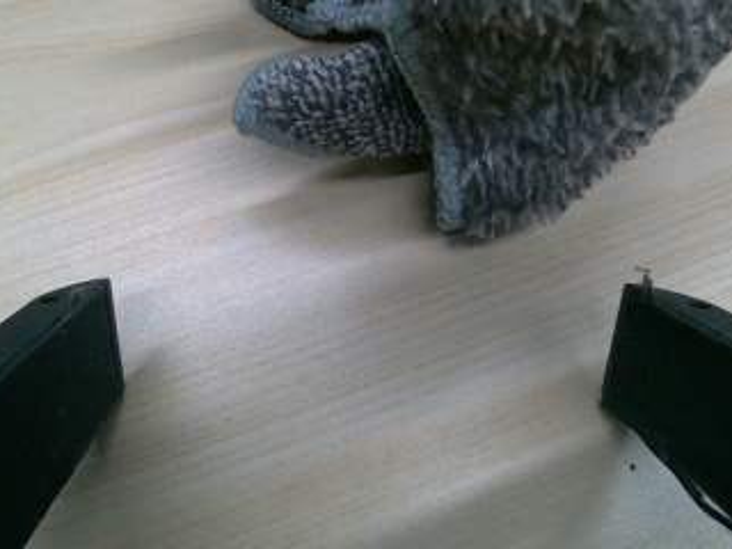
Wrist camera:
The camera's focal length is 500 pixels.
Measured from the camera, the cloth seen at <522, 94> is 8.3 cm away.
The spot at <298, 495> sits 9.0 cm from the camera.
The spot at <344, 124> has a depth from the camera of 9.4 cm.
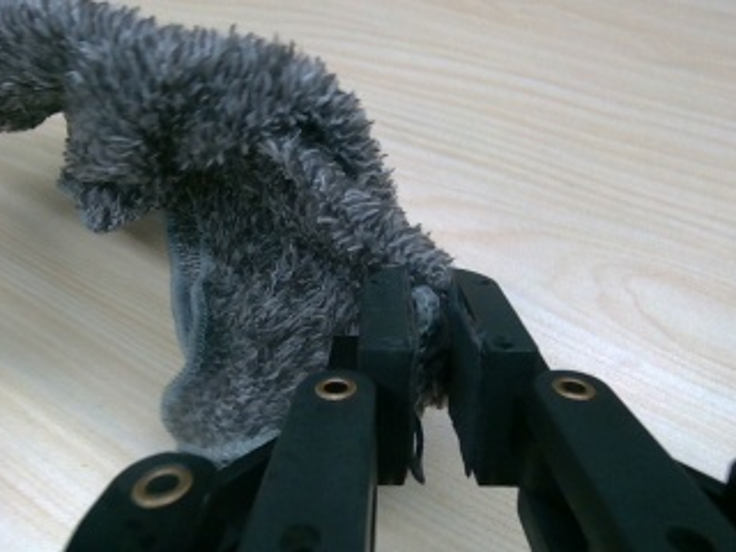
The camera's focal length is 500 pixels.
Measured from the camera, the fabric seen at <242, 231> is 14.6 cm away.
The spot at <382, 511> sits 16.5 cm from the camera.
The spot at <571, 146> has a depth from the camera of 24.8 cm.
